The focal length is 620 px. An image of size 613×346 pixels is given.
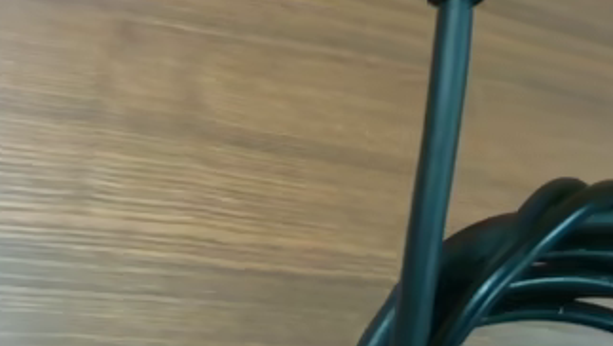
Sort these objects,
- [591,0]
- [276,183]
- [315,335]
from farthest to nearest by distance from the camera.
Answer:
[591,0] → [276,183] → [315,335]

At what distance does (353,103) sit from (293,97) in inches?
1.14

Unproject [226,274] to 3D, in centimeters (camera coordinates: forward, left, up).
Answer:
(25.0, 3.2, -4.1)

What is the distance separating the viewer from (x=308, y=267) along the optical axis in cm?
25.9

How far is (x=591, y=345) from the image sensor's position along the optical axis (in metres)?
0.28

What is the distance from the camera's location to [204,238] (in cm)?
25.3

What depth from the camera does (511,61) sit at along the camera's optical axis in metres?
0.33

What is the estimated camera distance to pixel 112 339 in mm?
231

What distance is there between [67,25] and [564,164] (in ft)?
0.80

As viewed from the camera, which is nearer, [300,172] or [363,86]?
[300,172]

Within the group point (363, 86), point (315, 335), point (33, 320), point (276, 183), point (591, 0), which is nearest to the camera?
point (33, 320)

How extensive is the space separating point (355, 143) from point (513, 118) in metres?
0.09

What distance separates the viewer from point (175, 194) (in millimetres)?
256

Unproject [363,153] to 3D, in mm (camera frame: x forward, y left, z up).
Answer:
(285, -27, 9)

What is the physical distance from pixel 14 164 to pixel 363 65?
15.7cm

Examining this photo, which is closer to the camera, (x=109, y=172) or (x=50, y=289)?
(x=50, y=289)

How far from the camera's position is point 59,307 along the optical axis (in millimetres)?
231

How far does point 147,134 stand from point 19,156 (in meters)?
0.05

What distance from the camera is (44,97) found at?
258 mm

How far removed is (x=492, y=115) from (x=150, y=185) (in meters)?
0.17

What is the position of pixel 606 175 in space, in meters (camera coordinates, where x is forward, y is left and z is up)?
(0.317, -0.161, -0.001)

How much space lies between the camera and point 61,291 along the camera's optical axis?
23.3 centimetres

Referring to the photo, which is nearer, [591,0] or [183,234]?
[183,234]
